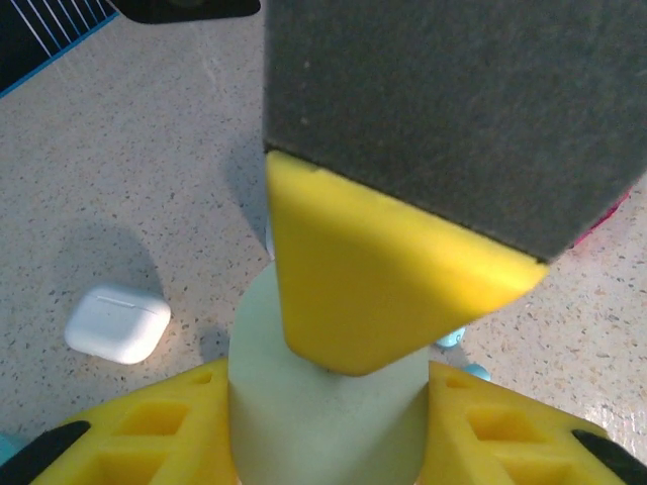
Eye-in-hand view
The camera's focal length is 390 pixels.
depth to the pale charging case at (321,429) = 7 cm
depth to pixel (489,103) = 4 cm
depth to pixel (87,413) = 6 cm
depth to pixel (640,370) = 21 cm
